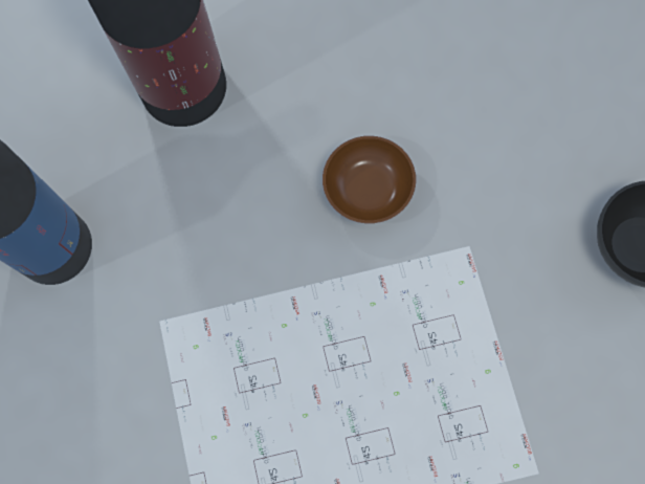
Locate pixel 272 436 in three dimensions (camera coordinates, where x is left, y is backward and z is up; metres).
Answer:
(0.044, -0.726, -0.173)

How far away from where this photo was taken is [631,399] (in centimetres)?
72.9

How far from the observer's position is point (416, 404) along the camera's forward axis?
731mm

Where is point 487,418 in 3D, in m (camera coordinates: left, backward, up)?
(-0.145, -0.727, -0.155)

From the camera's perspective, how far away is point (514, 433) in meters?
0.723

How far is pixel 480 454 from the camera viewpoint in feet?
2.357

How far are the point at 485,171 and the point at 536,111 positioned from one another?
8.0cm

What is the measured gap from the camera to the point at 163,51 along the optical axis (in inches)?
26.44

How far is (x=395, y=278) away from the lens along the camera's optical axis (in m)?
0.764

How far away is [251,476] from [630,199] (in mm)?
422

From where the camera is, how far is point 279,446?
0.724m

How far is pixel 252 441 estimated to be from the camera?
2.380ft

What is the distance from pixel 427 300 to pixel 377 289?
0.154 feet

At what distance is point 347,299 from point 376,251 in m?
0.053

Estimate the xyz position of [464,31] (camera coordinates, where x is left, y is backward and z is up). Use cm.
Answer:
(-14.2, -83.2, 21.0)

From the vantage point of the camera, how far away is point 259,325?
0.754 meters

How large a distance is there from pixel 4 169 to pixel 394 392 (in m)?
0.379
